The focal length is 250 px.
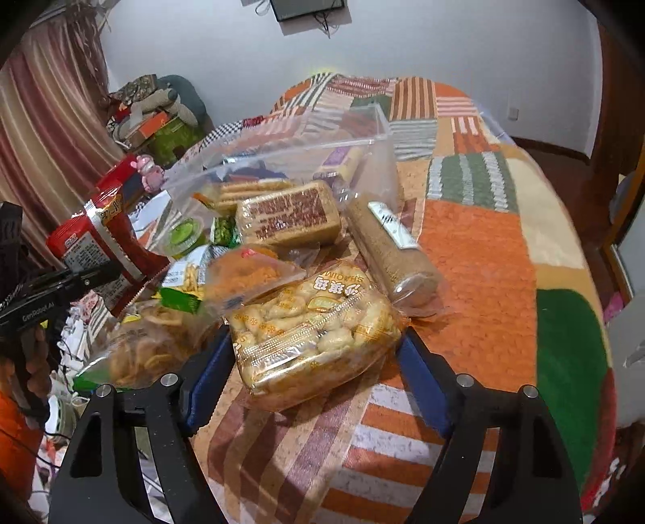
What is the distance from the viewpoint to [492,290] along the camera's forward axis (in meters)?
0.141

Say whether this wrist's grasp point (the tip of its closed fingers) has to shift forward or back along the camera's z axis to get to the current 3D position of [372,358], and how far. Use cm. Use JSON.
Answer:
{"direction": "back", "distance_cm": 2.4}

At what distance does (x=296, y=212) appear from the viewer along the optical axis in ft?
0.577

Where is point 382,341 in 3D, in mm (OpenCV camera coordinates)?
(29, 31, 101)

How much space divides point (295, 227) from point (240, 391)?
0.377 ft

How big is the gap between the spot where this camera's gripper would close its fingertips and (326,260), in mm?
81

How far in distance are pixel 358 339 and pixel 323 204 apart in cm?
11.1

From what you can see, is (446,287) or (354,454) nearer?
(354,454)

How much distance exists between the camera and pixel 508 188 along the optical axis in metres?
0.195

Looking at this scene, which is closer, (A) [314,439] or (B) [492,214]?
(A) [314,439]

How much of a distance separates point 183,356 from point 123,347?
0.043m

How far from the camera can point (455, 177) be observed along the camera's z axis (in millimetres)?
223

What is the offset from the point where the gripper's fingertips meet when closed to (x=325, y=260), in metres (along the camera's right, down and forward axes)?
(0.007, -0.043, 0.070)

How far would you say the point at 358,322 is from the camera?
103 mm

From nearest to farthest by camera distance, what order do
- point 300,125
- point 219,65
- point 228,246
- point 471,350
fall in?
point 471,350, point 228,246, point 300,125, point 219,65

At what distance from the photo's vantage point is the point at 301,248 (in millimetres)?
184

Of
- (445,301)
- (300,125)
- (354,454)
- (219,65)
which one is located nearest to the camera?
(354,454)

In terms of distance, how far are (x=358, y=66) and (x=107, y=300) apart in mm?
1631

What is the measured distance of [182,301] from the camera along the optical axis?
4.84 inches

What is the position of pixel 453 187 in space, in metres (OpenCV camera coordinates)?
(0.141, -0.082, 0.217)

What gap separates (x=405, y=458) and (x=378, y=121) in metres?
0.302

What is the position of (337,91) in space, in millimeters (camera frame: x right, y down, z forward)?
(62, -496, 572)

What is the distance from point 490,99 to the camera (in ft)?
3.386

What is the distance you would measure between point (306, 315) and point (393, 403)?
0.066 meters

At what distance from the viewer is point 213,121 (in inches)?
61.06

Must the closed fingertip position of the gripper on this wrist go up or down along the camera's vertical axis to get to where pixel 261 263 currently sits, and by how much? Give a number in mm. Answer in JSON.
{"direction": "up", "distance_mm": 39}

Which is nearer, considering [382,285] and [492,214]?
[382,285]
